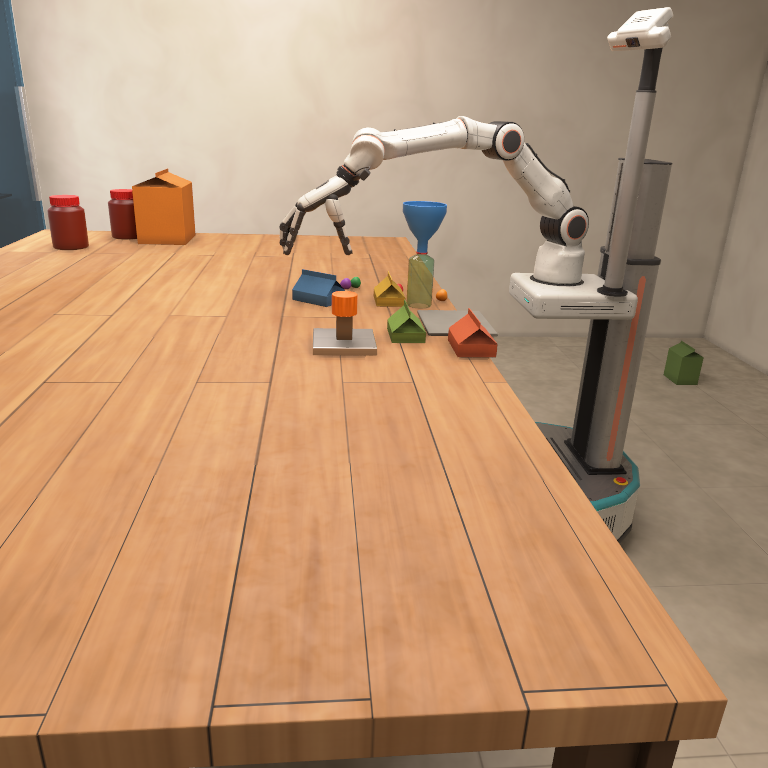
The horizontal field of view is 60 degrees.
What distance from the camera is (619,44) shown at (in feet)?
5.729

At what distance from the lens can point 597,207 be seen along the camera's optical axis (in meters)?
4.271

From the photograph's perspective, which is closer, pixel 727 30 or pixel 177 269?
pixel 177 269

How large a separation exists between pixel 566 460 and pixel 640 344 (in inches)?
19.73

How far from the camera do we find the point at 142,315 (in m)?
1.651

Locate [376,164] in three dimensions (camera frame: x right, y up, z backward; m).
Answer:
(-0.020, 0.572, -1.718)

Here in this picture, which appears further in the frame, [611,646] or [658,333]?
[658,333]

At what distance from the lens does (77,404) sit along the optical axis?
3.775ft

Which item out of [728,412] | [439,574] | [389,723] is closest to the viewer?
[389,723]

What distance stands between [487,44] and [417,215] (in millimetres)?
2709

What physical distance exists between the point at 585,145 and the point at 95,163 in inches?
117.29

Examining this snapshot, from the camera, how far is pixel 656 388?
3759 mm

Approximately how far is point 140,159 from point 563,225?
9.483ft

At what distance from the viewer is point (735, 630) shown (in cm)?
197.0

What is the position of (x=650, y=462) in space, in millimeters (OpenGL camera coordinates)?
(1186, -349, -2932)

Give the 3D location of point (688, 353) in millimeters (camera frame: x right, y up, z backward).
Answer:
(1738, 174, -3760)

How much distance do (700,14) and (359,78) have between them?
2.050m

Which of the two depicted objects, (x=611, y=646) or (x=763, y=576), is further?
(x=763, y=576)

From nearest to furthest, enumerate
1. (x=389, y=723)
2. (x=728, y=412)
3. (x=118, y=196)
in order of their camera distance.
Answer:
(x=389, y=723) → (x=118, y=196) → (x=728, y=412)

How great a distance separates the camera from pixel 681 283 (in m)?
4.523

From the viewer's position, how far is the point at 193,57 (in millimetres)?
3735

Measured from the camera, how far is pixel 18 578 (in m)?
0.727

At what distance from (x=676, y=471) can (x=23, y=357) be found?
2.553 meters
